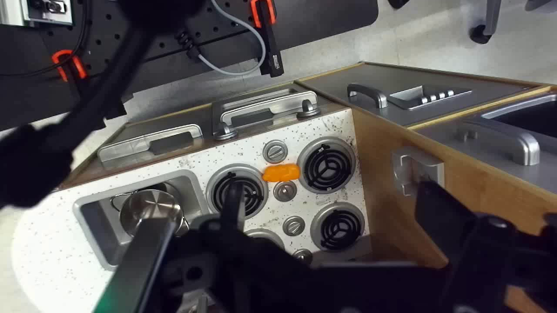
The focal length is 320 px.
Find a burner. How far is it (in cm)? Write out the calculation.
Position in the image: (327, 157)
Edges: (298, 165), (354, 165)
Span in the image = 354 − 298 = 56 px
Physical span ≈ 11.8 cm
Depth = focal length × physical span ÷ span in the image = 320 × 11.8 ÷ 56 = 67.4 cm
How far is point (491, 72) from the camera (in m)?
1.37
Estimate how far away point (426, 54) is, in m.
1.30
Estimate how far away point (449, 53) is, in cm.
131.3
